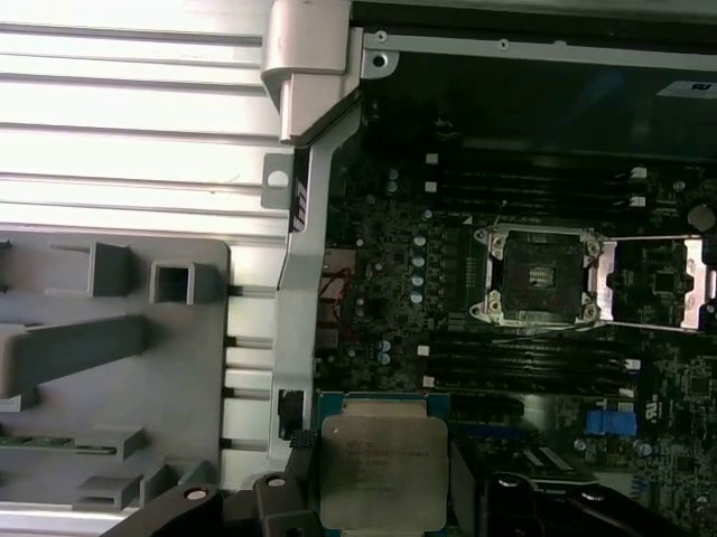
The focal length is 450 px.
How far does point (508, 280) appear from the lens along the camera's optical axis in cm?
32.4

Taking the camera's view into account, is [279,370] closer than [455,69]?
Yes

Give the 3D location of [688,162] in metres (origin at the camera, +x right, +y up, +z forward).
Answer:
(0.246, 0.082, 0.325)

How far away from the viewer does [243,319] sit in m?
0.35

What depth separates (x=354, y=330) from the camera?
32.3 centimetres

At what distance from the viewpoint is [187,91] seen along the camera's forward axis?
0.35 meters

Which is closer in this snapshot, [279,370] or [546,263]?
[279,370]

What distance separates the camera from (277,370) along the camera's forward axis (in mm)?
176

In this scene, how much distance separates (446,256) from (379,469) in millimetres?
197

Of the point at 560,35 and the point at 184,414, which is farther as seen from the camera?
the point at 184,414

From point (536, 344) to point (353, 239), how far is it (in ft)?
0.50

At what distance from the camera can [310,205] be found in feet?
0.63

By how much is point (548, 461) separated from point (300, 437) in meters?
0.20

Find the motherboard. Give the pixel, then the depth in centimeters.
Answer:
[448,281], 32.0 centimeters

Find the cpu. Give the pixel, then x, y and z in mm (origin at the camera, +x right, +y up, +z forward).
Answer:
[380, 471], at (8, -67, 149)

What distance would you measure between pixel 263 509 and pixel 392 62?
16.6 centimetres

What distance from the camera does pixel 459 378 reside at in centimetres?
32.2

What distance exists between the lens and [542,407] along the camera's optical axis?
1.060 ft

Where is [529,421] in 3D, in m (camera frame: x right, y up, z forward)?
(0.126, -0.108, 0.323)
